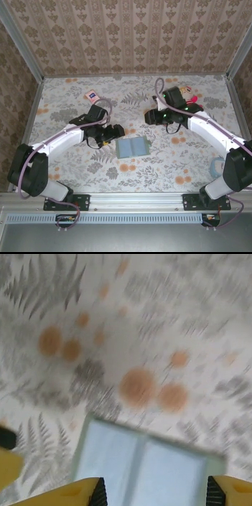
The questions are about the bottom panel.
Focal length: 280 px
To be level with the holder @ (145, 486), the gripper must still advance 12.9 cm.
